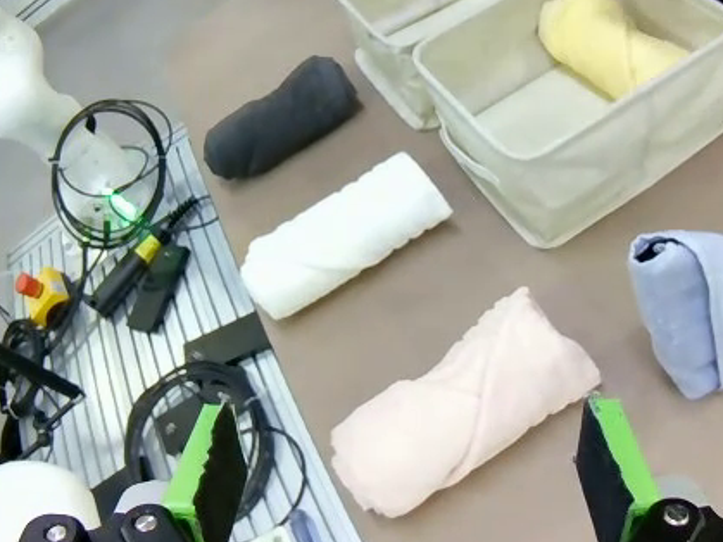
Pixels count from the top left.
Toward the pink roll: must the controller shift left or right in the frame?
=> right
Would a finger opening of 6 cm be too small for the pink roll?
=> yes
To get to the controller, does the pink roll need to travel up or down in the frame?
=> up
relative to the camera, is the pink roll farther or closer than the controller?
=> closer
